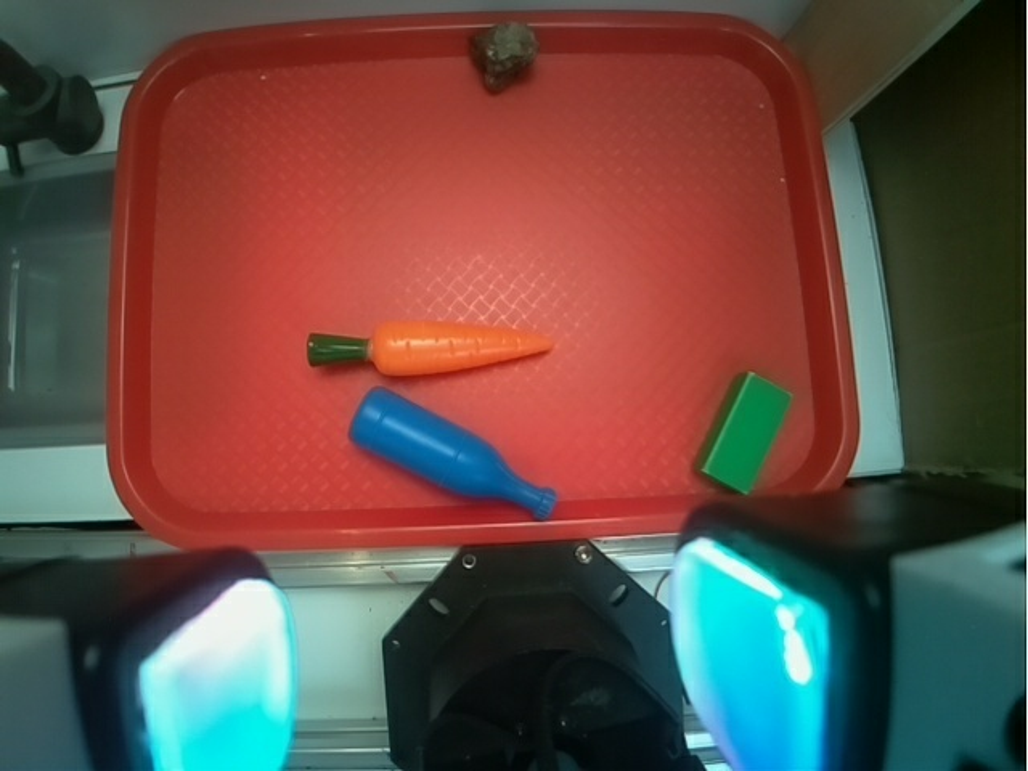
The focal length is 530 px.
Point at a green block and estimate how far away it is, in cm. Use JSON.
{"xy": [744, 432], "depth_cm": 28.8}
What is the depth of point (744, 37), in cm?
31.1
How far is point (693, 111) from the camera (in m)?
0.319
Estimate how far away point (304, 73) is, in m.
0.320
